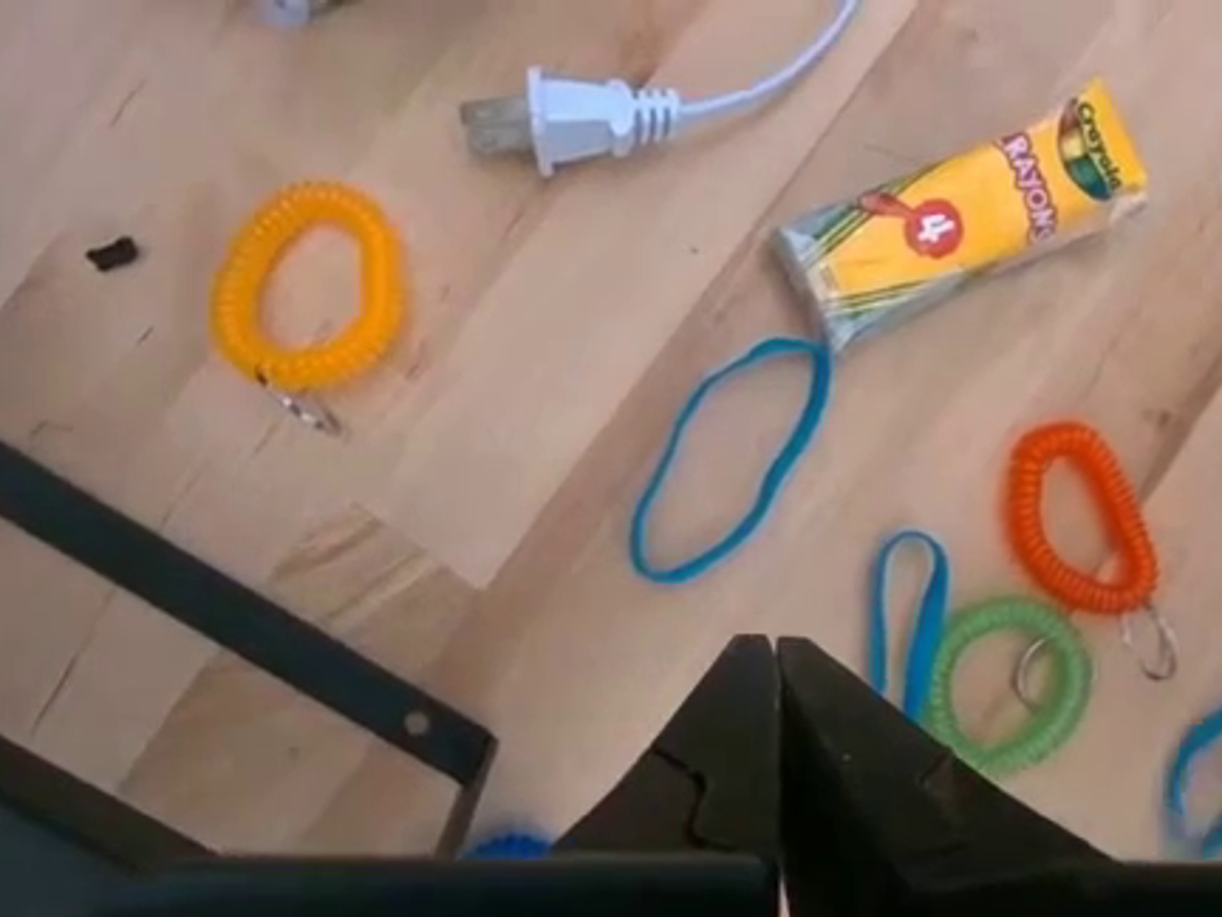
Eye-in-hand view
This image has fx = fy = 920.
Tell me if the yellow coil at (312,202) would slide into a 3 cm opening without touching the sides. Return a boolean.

False

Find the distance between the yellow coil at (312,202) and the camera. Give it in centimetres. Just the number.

23.4

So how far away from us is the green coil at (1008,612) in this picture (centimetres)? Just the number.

25.7

